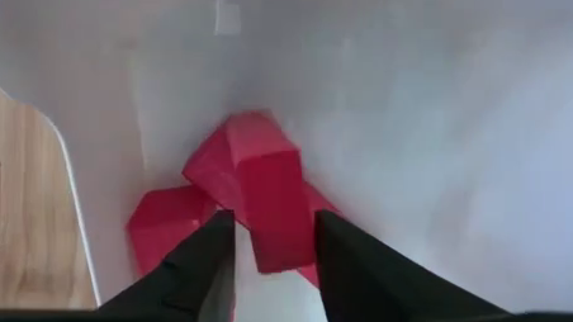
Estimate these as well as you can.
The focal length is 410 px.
What distance separates the red block at 269,186 from the camera?
(A) 4.0 inches
(B) 1.9 inches
(C) 8.4 inches
A
Relative to the camera, is the spot at pixel 378,161 nearer than the spot at pixel 293,320?
(A) No
(B) Yes
B
What depth does the camera see the spot at pixel 501,294 at?
(A) 3.9 inches
(B) 8.2 inches
B
I'd like to know how much farther the spot at pixel 388,226 is than the spot at pixel 162,91 from where the camera is.
(A) 12.1 inches
(B) 2.5 inches
(C) 1.1 inches
(D) 5.5 inches
C
Kindly provide the distance between the spot at pixel 501,294 and the red block at 269,186.
(A) 19.0 inches
(B) 11.0 inches
(C) 6.3 inches
C
From the viewpoint of this shot, is the spot at pixel 164,175 under 3 inches away?
(A) No
(B) Yes
A
depth from camera for the spot at pixel 399,199
(A) 7.3 inches
(B) 10.8 inches
(C) 16.2 inches
A
